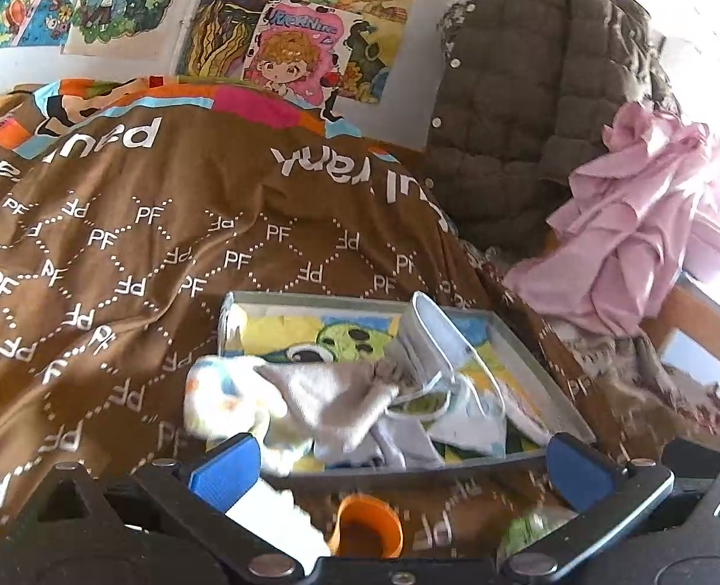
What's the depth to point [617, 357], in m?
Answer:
I'd estimate 0.514 m.
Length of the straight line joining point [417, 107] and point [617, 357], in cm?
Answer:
They're about 88.8 cm apart.
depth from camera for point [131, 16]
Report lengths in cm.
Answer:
That's 81.0 cm.
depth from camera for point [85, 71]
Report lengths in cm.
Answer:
82.9 cm.
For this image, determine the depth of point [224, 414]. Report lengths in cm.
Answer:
Roughly 27.9 cm from the viewpoint.
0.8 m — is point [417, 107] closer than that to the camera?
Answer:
No
